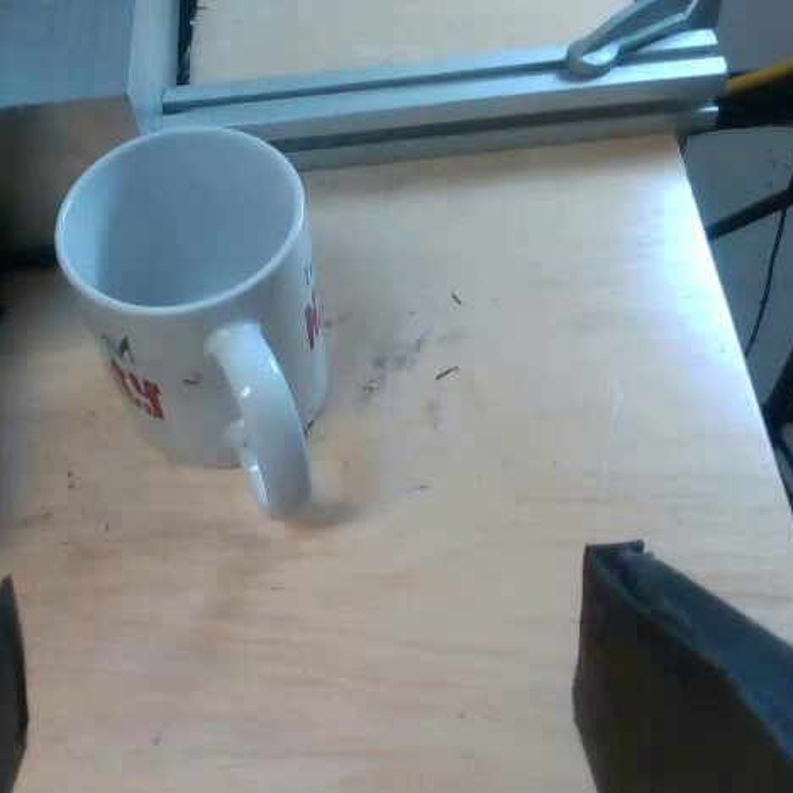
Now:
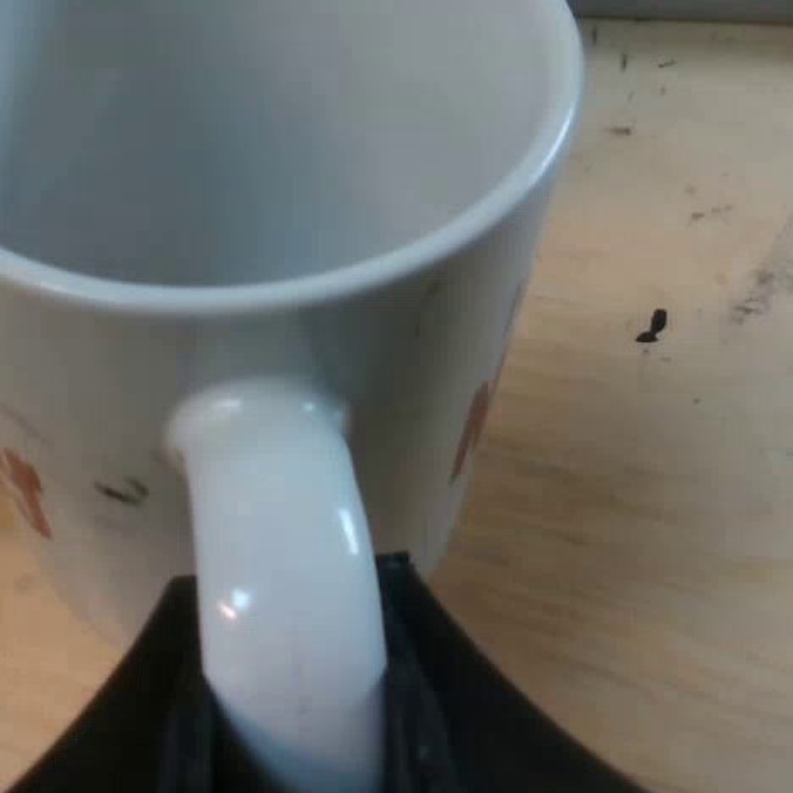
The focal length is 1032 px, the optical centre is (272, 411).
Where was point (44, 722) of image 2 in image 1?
out of view
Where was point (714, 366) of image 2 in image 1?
[354, 435]
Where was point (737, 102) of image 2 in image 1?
[343, 231]
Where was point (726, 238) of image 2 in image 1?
[349, 336]
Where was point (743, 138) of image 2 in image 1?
[350, 258]
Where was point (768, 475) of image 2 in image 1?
[401, 507]
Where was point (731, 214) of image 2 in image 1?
[350, 317]
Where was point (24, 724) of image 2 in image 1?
out of view
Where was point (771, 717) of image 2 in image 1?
[427, 681]
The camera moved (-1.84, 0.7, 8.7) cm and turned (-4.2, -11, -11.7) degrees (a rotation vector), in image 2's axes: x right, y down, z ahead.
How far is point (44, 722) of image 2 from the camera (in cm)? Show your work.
Same point in image 1: out of view, so can't triangulate
Estimated depth ≈ 27.4 cm
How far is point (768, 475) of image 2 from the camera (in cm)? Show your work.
Same point in image 1: (401, 507)
Lens distortion: small
Corrected for the turn = (401, 507) rotated by (4.2, 11, 11.7) degrees = (592, 480)
Disparity in x = 592 − 768 = -176 px
Pixels from centre = 592 − 272 = 320 px
Depth = (focal length × move right − pixels from centre × move ahead) ÷ disparity = (1032 × (-1.84) − 320 × 8.7) ÷ (-176) = (-1898.88 − 2784) ÷ (-176) = -4682.88 ÷ (-176) = 26.6 cm
